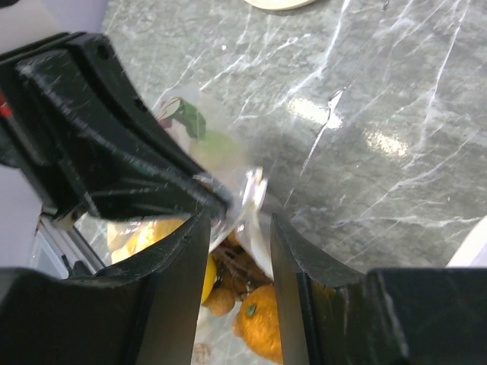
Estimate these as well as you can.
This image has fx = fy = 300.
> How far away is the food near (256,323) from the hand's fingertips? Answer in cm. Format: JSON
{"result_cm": 10.1}
